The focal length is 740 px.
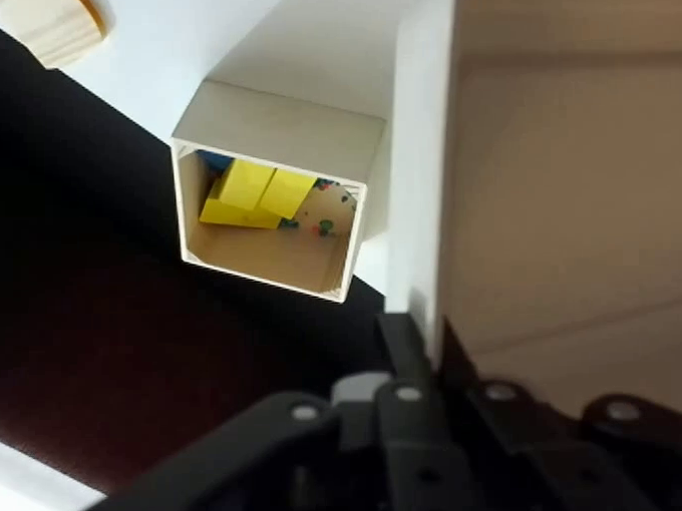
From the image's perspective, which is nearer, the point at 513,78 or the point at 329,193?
the point at 513,78

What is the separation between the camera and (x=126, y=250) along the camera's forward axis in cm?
107.2

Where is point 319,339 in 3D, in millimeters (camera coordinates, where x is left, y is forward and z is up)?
(35, 1144, -131)

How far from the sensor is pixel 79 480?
95.0cm

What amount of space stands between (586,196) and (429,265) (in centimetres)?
9.2

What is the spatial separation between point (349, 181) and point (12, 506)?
0.790 m

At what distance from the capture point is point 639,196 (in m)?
0.235

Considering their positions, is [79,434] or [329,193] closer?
[329,193]

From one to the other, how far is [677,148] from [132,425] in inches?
35.27

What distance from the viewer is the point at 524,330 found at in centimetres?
22.6

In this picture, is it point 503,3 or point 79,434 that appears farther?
point 79,434

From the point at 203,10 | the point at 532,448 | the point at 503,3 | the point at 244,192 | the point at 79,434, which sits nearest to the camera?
the point at 532,448

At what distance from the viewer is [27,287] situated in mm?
988

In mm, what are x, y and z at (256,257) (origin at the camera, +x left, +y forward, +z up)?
(67, 573, -1)

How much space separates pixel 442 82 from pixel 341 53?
34.7cm

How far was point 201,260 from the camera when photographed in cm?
56.2

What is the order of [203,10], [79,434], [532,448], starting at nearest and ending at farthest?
[532,448] → [203,10] → [79,434]

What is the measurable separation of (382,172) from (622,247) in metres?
0.288

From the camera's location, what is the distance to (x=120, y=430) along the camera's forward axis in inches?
38.89

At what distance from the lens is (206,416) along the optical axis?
3.427 ft

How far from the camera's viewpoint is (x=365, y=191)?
473 millimetres

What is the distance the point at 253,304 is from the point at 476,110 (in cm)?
93.5

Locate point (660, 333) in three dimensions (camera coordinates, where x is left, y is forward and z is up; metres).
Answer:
(-0.106, 0.254, -0.026)
